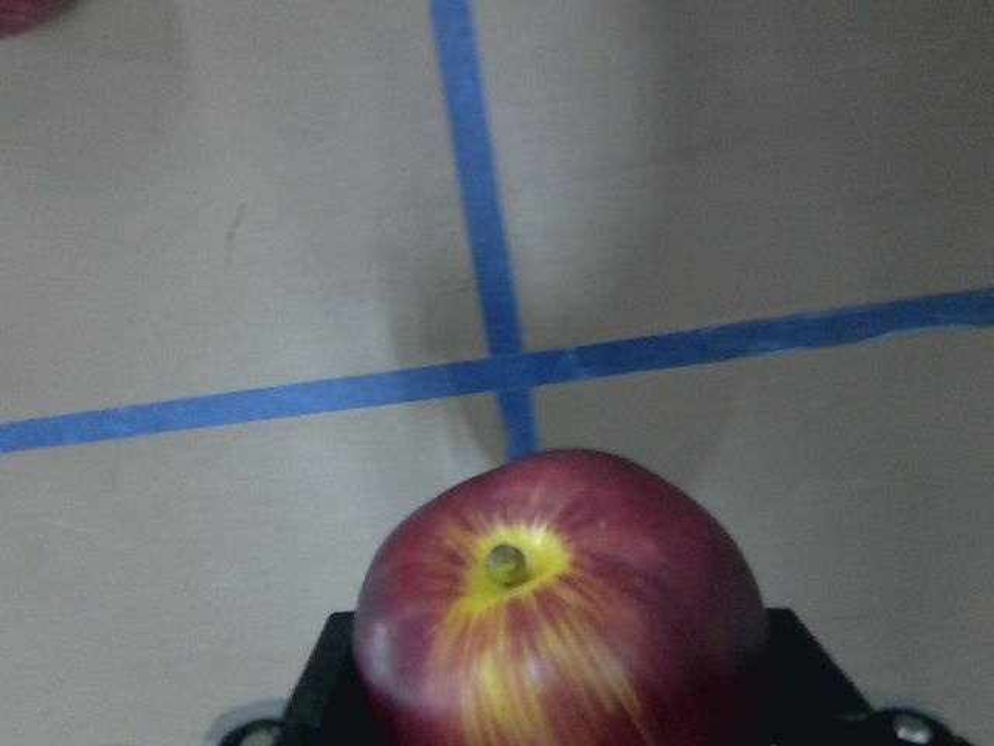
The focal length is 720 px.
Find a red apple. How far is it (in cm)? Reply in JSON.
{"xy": [561, 602], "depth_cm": 11.7}
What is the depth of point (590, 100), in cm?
17.4
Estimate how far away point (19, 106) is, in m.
0.189
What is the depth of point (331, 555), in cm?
22.5
